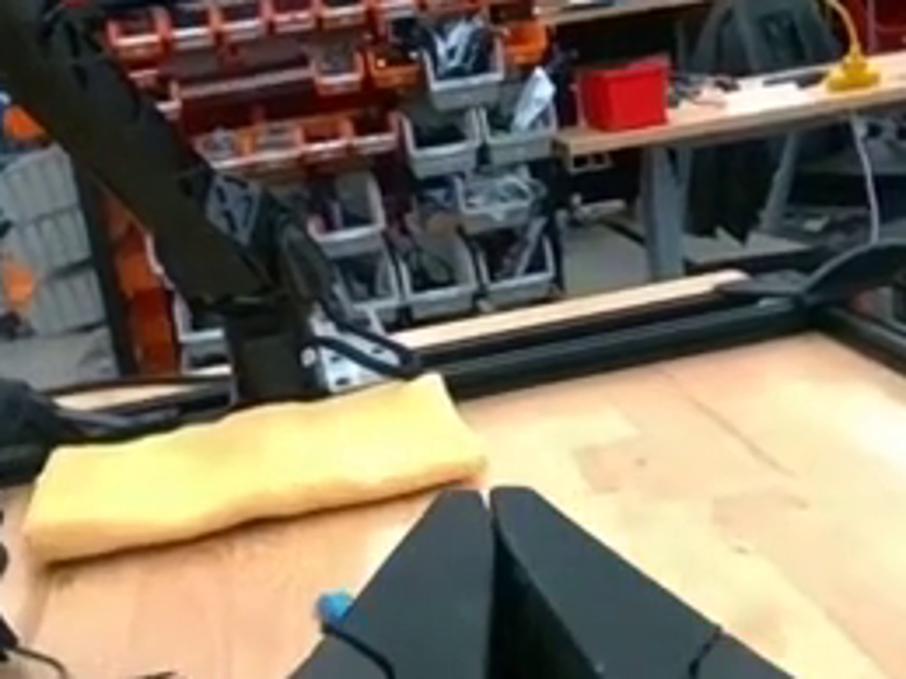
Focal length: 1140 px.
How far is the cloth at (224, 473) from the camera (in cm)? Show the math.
Actual size ≈ 24.4 cm
Opposite edges: (25, 516), (463, 423)
Size in pixels = √((463 - 25)² + (516 - 423)²) = 448 px
Depth = focal length · actual size / size in pixels = 1140 · 24.4 / 448 = 62.1 cm
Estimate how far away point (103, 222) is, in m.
2.531
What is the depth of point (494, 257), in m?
2.369
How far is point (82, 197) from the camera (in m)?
2.604
